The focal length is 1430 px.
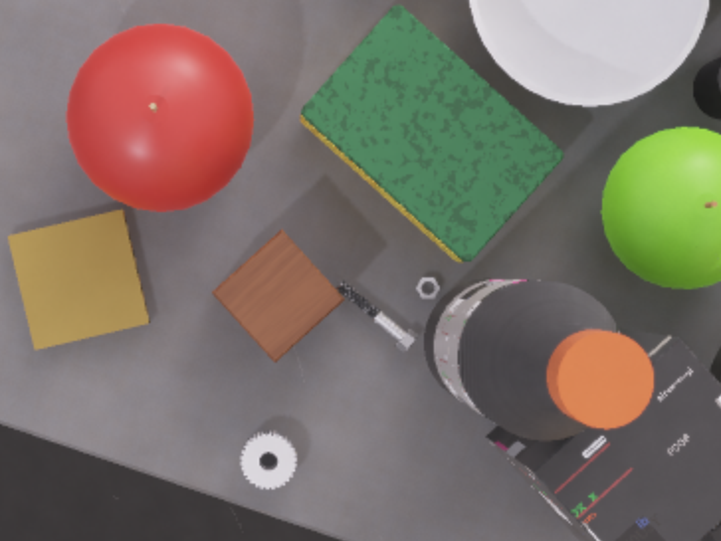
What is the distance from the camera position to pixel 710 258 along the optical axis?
0.622 m

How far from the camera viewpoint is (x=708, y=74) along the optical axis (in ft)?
2.172

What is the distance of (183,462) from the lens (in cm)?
66.6

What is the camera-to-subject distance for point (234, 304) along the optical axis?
626 mm

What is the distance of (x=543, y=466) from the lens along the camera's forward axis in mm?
559

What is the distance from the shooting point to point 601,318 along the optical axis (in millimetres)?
522

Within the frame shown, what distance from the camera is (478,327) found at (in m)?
0.533

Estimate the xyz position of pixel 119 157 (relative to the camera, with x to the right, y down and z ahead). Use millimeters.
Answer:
(-101, -47, 595)

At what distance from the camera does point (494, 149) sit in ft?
2.120

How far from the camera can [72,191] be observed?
662mm
